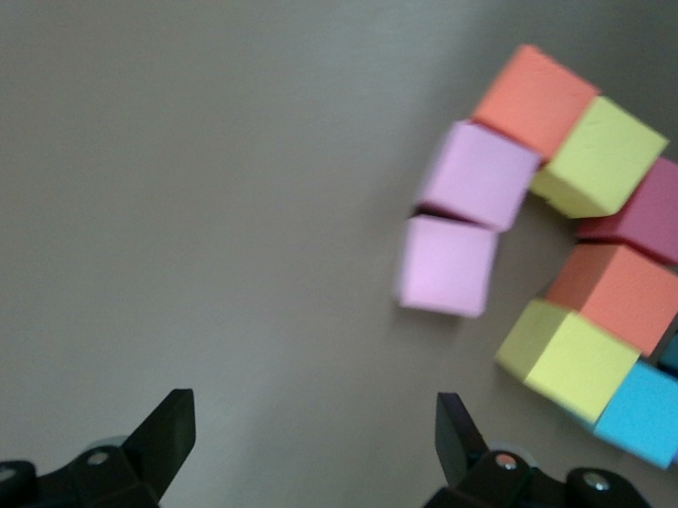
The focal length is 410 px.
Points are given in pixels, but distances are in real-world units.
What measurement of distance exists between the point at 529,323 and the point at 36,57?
18.61 inches

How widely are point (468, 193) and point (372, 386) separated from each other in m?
0.184

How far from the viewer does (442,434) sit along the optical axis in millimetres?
141

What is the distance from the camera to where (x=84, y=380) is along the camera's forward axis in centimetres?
36.8

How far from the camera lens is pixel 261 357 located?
0.360 metres

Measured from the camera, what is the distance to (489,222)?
0.291 metres

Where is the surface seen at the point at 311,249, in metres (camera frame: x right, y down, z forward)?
(-0.026, -0.008, 0.353)

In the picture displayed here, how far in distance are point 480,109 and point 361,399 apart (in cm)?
25.2

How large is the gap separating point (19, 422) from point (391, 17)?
48.7 centimetres

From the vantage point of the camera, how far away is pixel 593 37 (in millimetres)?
335

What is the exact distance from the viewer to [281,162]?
13.78 inches

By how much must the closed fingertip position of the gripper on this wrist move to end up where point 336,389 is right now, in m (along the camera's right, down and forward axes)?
(0.005, 0.053, 0.195)

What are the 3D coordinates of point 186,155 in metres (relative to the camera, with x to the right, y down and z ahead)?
(-0.134, -0.089, 0.353)

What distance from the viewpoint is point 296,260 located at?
354 millimetres

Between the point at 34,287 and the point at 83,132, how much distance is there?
5.70 inches

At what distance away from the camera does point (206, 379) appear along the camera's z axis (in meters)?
0.364

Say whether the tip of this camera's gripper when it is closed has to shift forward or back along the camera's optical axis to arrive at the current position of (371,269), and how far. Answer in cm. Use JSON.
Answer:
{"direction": "forward", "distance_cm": 18.8}

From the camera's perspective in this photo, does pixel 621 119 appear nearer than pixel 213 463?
Yes

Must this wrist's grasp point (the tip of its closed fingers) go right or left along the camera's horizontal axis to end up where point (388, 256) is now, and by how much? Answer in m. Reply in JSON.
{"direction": "right", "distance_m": 0.050}

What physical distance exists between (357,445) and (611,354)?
0.215 m

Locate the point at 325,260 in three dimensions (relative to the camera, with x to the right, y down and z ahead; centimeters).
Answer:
(-1.4, 0.2, 35.4)

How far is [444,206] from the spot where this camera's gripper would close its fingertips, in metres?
0.184

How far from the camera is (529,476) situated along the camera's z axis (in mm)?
100

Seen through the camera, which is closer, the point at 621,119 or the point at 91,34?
the point at 621,119
